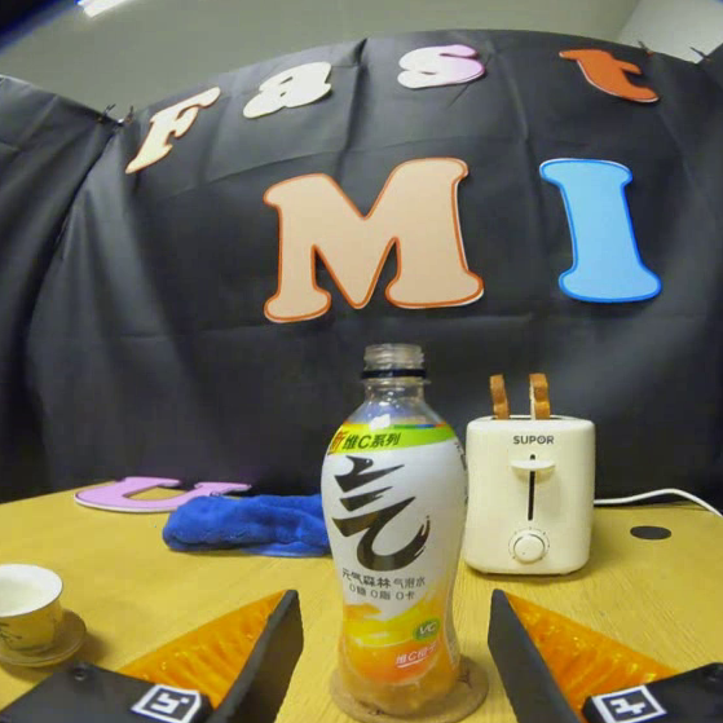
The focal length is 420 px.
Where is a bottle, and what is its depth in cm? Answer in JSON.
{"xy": [396, 470], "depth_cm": 15.1}
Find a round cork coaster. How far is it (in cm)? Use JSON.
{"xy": [464, 696], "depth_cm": 19.6}
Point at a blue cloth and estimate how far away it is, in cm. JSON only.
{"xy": [269, 525], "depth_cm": 44.8}
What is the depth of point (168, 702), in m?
0.060
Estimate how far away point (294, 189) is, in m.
0.688
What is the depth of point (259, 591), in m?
0.344
